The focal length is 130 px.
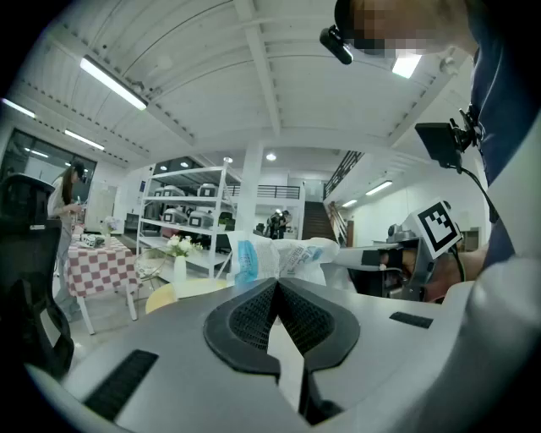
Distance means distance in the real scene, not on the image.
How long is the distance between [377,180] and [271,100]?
12.359 ft

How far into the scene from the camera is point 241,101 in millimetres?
1474

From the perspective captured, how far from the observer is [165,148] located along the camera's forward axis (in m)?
2.508

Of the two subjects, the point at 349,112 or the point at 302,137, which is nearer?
the point at 349,112

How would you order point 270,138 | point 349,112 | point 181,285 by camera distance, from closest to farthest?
point 181,285, point 349,112, point 270,138

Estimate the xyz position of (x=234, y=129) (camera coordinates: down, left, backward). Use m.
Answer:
(-1.637, 0.754, -2.109)

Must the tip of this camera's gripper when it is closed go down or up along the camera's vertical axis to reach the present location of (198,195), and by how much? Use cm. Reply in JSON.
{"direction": "up", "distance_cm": 34.2}

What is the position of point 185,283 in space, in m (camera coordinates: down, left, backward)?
(0.372, 0.486, -0.571)

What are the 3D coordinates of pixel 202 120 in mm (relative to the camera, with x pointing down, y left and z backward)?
(-1717, 1291, -1810)

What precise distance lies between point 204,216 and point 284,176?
6.794 meters

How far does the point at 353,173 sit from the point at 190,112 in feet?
13.837

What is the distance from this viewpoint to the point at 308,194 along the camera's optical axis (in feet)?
25.567

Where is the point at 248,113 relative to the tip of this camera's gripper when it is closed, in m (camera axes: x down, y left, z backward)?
(-1.706, 0.418, -1.619)

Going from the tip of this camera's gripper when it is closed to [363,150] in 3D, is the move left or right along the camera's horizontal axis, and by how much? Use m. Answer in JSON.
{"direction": "right", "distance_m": 1.583}

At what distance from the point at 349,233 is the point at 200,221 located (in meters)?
3.767

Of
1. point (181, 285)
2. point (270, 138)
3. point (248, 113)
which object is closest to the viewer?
point (181, 285)

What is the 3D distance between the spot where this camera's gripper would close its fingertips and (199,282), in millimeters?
737

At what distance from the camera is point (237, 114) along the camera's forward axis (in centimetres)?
173.7

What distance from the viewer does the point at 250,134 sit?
2.112 metres

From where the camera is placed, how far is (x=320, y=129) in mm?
1933

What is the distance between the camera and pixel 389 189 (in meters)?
3.176

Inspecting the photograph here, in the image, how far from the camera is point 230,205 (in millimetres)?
1927

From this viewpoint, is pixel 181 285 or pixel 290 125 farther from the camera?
pixel 290 125

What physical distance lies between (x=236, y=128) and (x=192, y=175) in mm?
1192

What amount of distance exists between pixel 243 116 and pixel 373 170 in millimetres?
3193

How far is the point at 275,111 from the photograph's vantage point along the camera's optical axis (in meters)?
1.488

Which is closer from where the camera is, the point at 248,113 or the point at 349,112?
the point at 349,112
